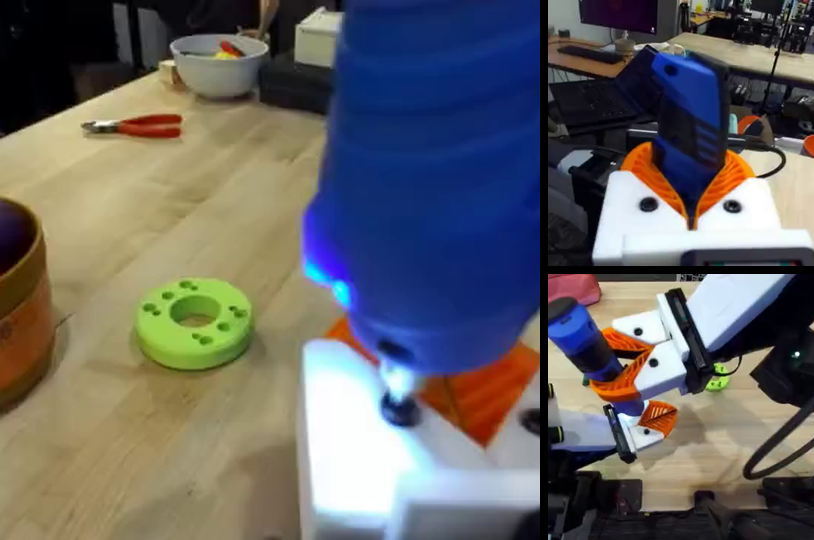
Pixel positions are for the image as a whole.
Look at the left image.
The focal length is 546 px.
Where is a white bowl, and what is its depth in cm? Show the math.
Pixel: (219, 63)
Edges: (176, 66), (259, 66)
Size in pixels = 259 − 176 = 83 px
Real size ≈ 12.6 cm
Depth = focal length × real size ÷ size in pixels = 546 × 12.6 ÷ 83 = 82.9 cm
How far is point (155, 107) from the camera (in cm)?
82.7
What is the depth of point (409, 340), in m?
0.117
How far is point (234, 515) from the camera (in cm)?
30.1
